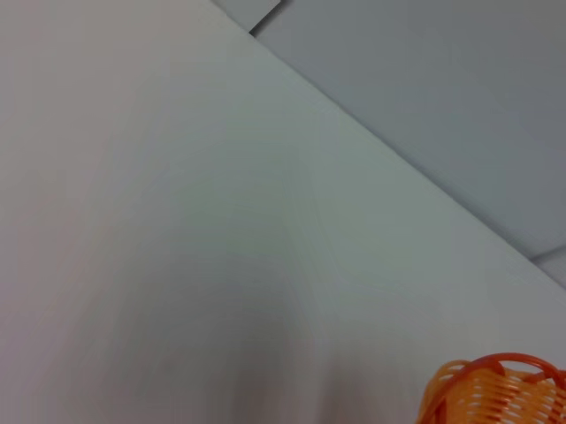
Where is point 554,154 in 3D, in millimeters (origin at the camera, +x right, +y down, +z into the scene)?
(218, -48, 428)

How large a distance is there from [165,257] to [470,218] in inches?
13.25

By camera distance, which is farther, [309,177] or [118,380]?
[309,177]

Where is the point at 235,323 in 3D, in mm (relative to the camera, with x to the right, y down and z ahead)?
(-18, 48, 238)

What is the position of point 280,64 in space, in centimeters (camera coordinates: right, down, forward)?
(0.2, -10.0, 36.0)

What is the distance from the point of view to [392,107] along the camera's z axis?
0.41 m

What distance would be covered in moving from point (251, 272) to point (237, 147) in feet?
0.24

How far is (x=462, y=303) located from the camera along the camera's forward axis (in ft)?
1.32

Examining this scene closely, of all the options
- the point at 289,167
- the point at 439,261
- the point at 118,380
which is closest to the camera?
the point at 118,380

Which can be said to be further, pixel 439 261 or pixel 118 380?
pixel 439 261

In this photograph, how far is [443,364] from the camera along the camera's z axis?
347mm

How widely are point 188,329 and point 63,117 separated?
0.10m

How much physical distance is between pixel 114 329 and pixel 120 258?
2.8 cm

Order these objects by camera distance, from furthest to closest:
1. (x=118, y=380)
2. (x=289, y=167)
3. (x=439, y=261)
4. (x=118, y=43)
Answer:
(x=439, y=261)
(x=289, y=167)
(x=118, y=43)
(x=118, y=380)

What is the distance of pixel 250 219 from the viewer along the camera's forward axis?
273 mm

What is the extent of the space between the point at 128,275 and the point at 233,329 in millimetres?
54

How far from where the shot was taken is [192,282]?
230mm

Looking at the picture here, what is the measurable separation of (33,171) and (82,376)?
7.7 centimetres

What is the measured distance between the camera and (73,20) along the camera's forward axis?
245mm

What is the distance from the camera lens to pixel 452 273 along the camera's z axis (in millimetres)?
411

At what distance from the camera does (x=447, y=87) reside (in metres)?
0.39

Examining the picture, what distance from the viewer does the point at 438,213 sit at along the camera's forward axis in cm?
43.9
